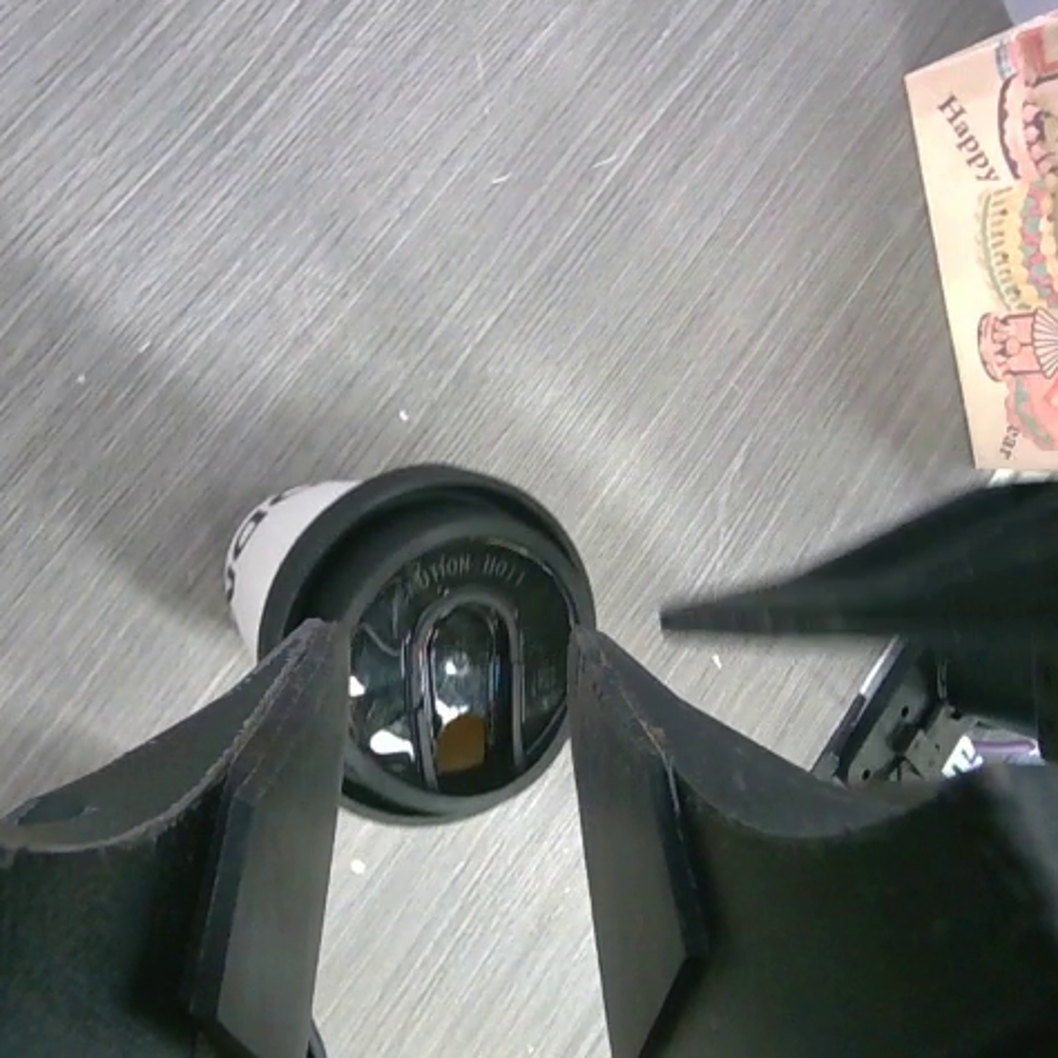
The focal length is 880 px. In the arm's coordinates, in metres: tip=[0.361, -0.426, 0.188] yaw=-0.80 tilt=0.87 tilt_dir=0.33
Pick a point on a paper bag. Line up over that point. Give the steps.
Paper bag: pixel (1050, 130)
Where the gripper would land: (360, 590)
Offset right in the image ≈ 0.332 m
Offset up in the image ≈ 0.161 m
Image right, in the arm's axes = (cos(yaw), sin(yaw)) = (cos(-0.80), sin(-0.80)) = (0.697, -0.717)
Image up, in the arm's axes = (-sin(yaw), cos(yaw)) = (0.717, 0.697)
Move = offset right * image right + offset up * image up = 0.332 * (0.697, -0.717) + 0.161 * (0.717, 0.697) = (0.347, -0.126) m
New position = tip + move = (0.361, -0.426) + (0.347, -0.126) = (0.708, -0.552) m
Distance to move = sqrt(0.347^2 + (-0.126)^2) = 0.369 m
Lined up already (within 0.02 m)? 0.369 >= 0.02, so no
